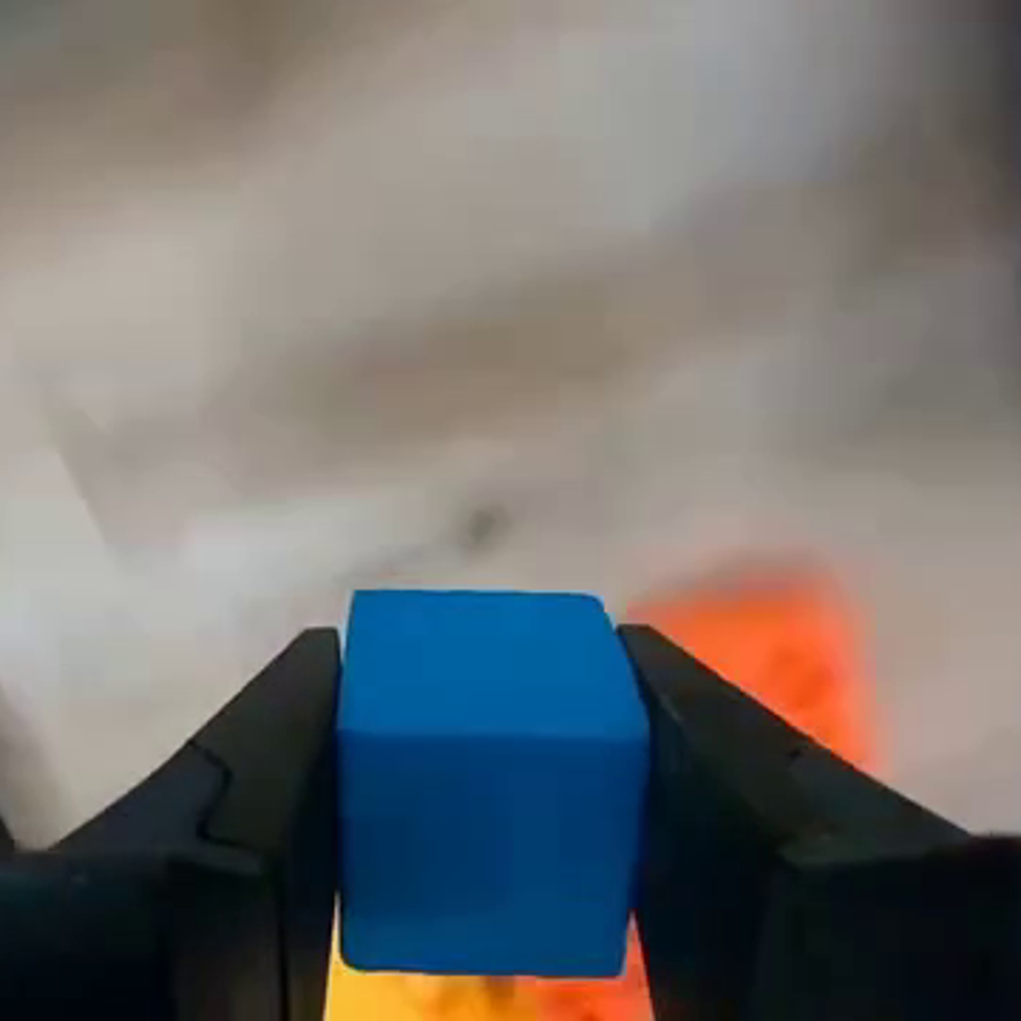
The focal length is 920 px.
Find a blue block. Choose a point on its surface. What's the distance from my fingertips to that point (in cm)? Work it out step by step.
Where the fingertips would meet: pixel (468, 678), depth: about 11.0 cm
Blue block: pixel (494, 767), depth: about 8.0 cm
Ahead = object depth - fingertip depth = 8.0 - 11.0 = -3.0 cm
Right of the fingertips: about 0.0 cm
Down from the fingertips: about 0.3 cm
Total distance = sqrt(ahead^2 + right^2 + down^2) = sqrt((-3.0)^2 + 0.0^2 + 0.3^2) = 3.0 cm
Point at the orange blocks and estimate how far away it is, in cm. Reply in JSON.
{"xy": [761, 639], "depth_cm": 16.8}
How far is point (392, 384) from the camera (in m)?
0.16
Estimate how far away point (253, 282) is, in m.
0.16
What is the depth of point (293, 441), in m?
0.16
